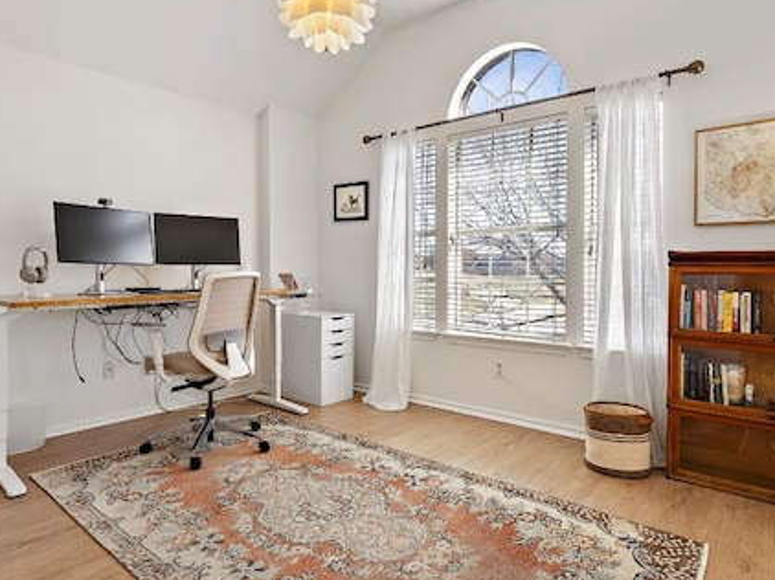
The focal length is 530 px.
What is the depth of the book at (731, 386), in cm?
263.3
